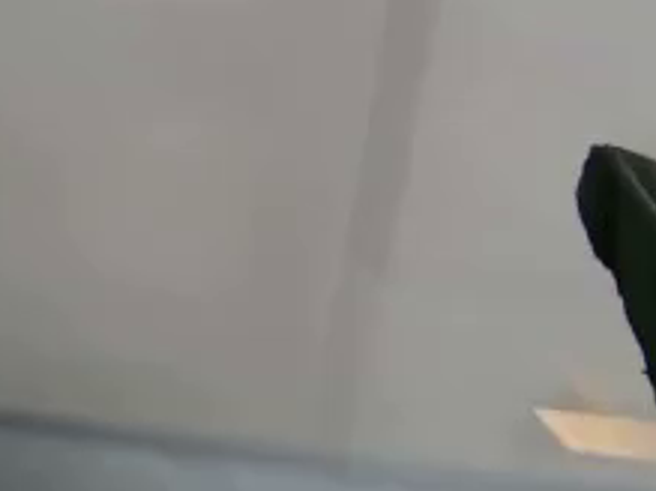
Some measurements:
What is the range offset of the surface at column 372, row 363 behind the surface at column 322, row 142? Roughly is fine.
18 centimeters
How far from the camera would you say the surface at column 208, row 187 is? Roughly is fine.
58 centimeters
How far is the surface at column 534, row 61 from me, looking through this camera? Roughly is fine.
50 centimeters
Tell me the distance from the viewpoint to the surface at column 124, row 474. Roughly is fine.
77 centimeters
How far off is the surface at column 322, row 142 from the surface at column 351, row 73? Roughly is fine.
5 centimeters
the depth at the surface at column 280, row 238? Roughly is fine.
61 centimeters
